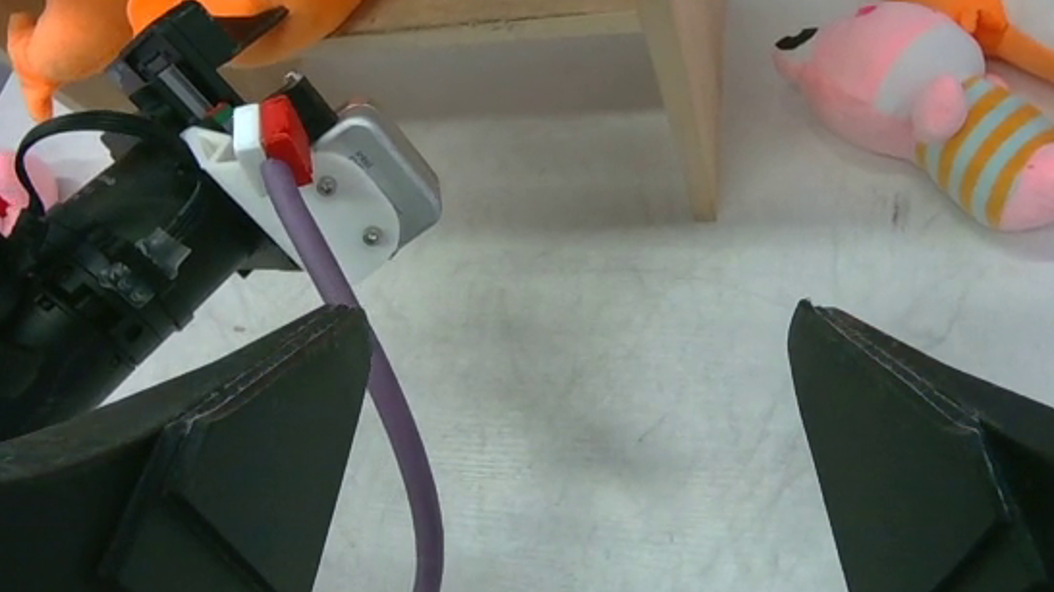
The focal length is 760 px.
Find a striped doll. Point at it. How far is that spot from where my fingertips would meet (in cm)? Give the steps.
Where the fingertips would meet: at (563, 311), depth ≈ 14.9 cm
Striped doll: at (894, 78), depth ≈ 44.0 cm
Ahead = object depth - fingertip depth = 44.0 - 14.9 = 29.1 cm
Right of the fingertips ≈ 18.7 cm
Down from the fingertips ≈ -9.9 cm
Straight-line distance = √(ahead² + right² + down²) = √(29.1² + 18.7² + (-9.9)²) = 36.0 cm
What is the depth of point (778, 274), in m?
0.492
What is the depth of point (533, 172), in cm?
57.6
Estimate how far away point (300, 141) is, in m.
0.202
